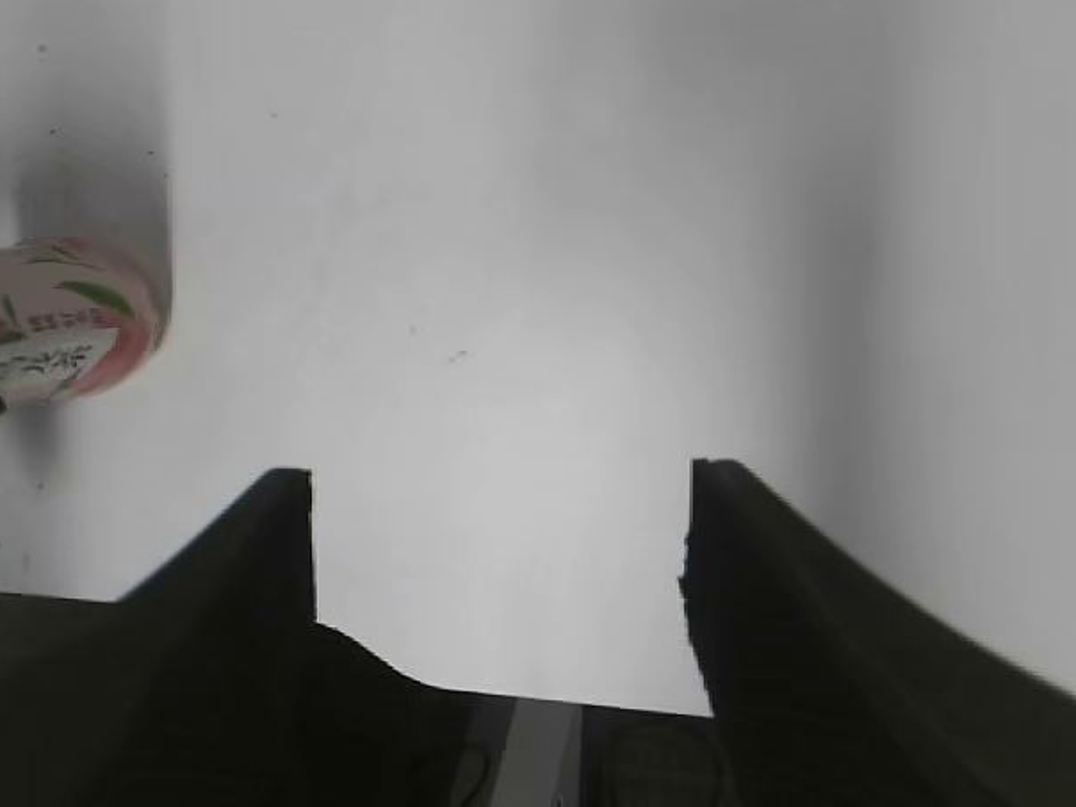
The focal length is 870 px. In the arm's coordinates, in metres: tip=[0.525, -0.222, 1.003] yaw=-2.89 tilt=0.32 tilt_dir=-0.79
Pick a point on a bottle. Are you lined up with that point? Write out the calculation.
Bottle: pixel (45, 321)
Spot straight below the gripper: (586, 329)
Offset right in the image ≈ -0.174 m
Offset up in the image ≈ 0.009 m
Image right, in the arm's axes = (cos(yaw), sin(yaw)) = (cos(-2.89), sin(-2.89)) = (-0.969, -0.249)
Image up, in the arm's axes = (-sin(yaw), cos(yaw)) = (0.249, -0.969)
Move = offset right × image right + offset up × image up = -0.174 × (-0.969, -0.249) + 0.009 × (0.249, -0.969) = (0.171, 0.035) m
New position = tip + move = (0.525, -0.222) + (0.171, 0.035) = (0.696, -0.187) m
Distance to move = √(0.171² + 0.035²) = 0.175 m
Lined up (within 0.02 m)? 0.175 ≥ 0.02, so no
